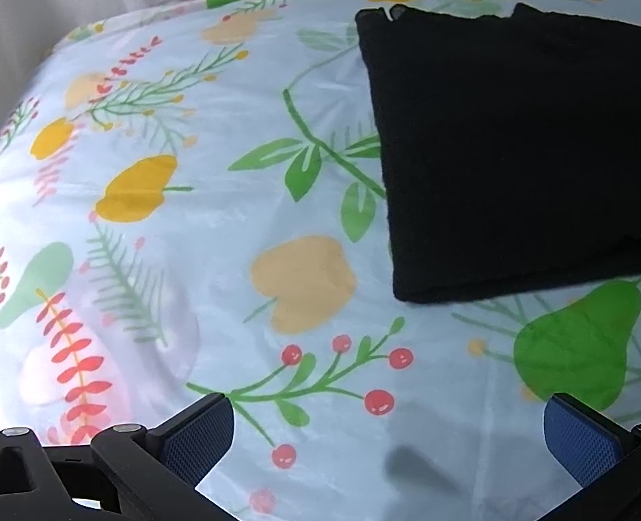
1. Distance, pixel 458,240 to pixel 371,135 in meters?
0.133 m
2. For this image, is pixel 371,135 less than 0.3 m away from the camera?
no
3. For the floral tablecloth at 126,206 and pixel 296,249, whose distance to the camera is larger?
the floral tablecloth at 126,206
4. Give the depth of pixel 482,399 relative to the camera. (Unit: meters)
0.238 m
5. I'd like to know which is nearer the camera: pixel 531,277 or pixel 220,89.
pixel 531,277
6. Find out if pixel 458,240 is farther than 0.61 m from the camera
no
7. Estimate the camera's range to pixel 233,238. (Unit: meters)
0.335 m
